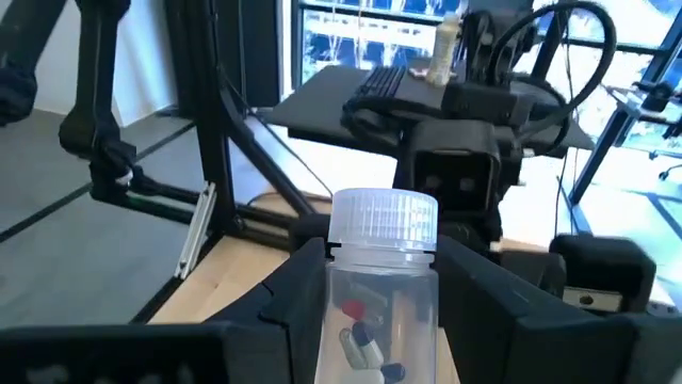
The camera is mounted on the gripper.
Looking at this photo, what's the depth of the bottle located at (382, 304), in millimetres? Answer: Depth: 91 millimetres.
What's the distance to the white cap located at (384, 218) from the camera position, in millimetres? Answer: It's 93 millimetres away.
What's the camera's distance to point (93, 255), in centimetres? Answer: I'd estimate 162.7 centimetres.
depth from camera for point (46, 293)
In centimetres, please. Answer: It's roughly 143.0 centimetres from the lens.
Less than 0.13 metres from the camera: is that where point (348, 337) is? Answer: Yep.
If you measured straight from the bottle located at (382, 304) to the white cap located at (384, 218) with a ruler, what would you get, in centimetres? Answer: About 2.3 centimetres.
